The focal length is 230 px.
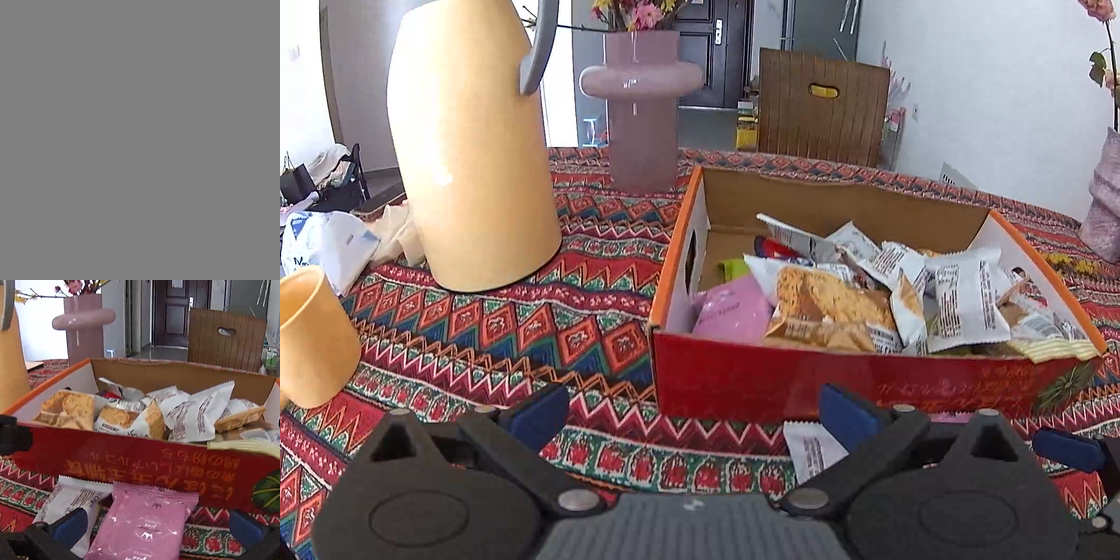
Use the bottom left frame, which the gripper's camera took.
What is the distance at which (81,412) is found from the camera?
0.688 feet

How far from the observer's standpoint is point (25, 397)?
25.1 centimetres

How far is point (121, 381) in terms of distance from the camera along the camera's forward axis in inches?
15.82

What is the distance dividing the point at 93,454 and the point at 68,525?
0.306 ft

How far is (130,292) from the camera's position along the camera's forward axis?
3.31 meters

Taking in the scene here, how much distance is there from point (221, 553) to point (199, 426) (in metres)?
0.11

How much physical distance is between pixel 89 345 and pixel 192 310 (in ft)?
2.58

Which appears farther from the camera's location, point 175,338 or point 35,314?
point 175,338

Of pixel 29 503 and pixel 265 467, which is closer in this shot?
pixel 265 467

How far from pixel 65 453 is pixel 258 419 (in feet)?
0.63

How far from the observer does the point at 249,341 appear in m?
1.00

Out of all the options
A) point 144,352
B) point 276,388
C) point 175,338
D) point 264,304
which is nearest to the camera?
point 276,388

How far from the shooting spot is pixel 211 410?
20.1cm

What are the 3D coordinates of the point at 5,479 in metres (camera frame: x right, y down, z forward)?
(-0.160, 0.063, 0.227)

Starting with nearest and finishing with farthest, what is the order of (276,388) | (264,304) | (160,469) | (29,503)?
(160,469)
(29,503)
(276,388)
(264,304)

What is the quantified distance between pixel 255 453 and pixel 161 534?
0.293 feet

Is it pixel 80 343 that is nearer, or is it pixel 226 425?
pixel 226 425

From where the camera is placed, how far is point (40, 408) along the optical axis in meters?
0.27

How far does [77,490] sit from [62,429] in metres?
0.06

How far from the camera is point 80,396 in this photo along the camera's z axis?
8.78 inches

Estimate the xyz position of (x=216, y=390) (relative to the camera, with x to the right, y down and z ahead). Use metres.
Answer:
(0.074, -0.031, 0.215)

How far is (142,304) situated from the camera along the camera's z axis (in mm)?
3675

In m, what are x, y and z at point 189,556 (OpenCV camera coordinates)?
(0.037, 0.103, 0.147)
